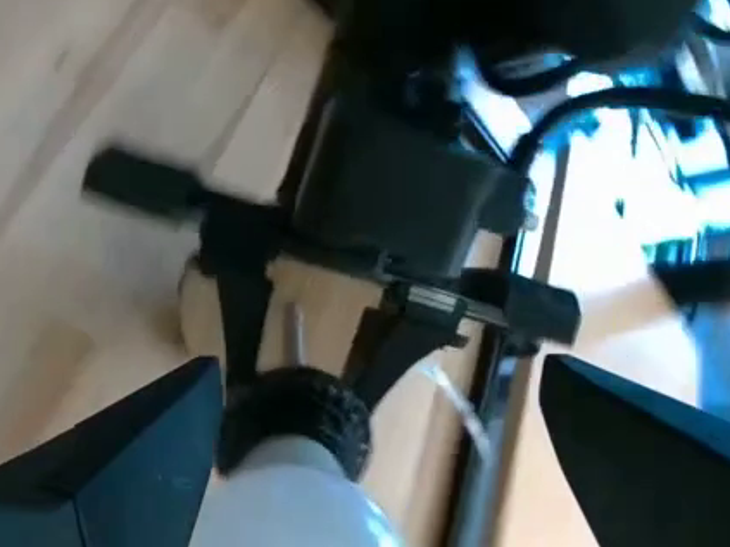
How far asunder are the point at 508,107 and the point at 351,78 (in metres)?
0.600

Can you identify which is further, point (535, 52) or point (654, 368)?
point (654, 368)

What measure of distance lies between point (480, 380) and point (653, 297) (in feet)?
2.244

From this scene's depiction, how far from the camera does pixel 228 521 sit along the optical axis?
0.118m

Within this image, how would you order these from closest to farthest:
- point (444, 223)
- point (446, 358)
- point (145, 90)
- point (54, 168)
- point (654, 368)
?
1. point (444, 223)
2. point (54, 168)
3. point (145, 90)
4. point (446, 358)
5. point (654, 368)

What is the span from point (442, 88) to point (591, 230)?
833mm

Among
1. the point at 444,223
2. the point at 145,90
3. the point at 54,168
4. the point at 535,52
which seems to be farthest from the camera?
the point at 145,90

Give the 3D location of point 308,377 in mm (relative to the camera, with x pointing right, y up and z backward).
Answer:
(-19, -35, -186)

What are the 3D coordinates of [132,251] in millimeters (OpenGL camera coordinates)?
(-149, 14, -350)

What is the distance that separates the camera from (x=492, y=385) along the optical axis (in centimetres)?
61.5

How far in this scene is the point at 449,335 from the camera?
0.206 metres

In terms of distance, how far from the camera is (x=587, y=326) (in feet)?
2.892

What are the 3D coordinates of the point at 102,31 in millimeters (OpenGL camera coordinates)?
(-172, 158, -356)

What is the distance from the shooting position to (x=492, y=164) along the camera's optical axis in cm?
14.3

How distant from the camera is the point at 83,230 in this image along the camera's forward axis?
1.078ft

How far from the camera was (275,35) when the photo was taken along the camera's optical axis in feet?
1.535

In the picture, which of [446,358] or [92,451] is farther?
[446,358]

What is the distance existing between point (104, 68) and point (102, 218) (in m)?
0.100

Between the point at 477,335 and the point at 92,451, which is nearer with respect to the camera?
the point at 92,451

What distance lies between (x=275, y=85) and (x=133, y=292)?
0.214 m

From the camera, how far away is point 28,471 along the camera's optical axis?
0.198ft

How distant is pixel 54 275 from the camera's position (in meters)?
0.313

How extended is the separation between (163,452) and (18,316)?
0.273 m
